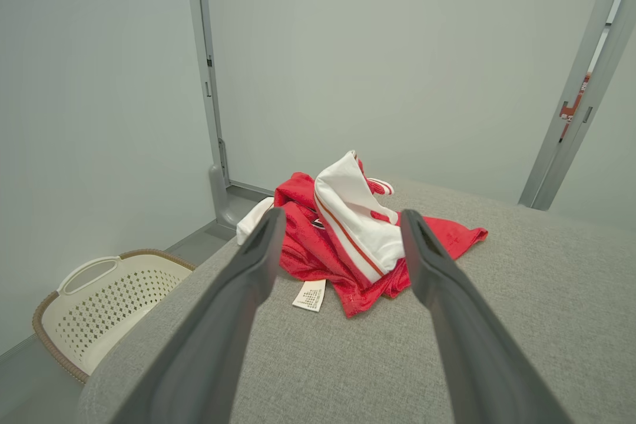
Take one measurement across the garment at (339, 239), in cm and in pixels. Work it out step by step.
True span ≈ 13.4 cm
Opposite edges: (328, 167), (351, 315)
Span in pixels = √((351 - 328)² + (315 - 167)²) = 150 px
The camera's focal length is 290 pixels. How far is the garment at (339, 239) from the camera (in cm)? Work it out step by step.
Distance = focal length × true span / span in pixels = 290 × 13.4 / 150 = 25.9 cm
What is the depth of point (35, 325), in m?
0.454
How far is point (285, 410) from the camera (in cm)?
19.7
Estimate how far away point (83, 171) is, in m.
0.516
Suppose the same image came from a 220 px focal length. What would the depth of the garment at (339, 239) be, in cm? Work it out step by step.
Distance = focal length × true span / span in pixels = 220 × 13.4 / 150 = 19.7 cm
